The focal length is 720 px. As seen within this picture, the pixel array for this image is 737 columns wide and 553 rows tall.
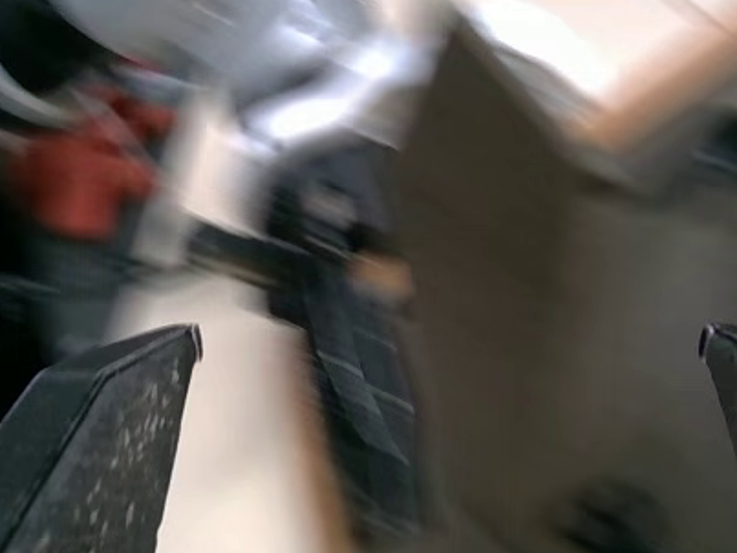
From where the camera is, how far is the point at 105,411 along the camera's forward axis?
73 mm

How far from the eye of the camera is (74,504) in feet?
0.213

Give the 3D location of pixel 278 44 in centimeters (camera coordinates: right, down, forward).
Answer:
(-2.9, -7.4, 23.3)

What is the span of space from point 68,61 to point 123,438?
23.6 cm

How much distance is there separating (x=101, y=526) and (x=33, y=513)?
0.041 ft

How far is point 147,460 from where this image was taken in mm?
83

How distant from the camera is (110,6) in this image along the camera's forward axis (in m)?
0.227

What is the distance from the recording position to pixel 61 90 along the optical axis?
28.7cm

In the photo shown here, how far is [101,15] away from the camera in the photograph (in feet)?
0.753

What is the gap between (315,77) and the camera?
0.233 m

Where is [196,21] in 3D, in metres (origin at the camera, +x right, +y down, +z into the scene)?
(-0.053, -0.080, 0.227)

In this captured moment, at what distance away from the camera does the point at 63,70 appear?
276mm

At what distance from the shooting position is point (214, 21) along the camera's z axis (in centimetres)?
22.7

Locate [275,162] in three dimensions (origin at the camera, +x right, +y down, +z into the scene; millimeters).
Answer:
(-27, -34, 213)
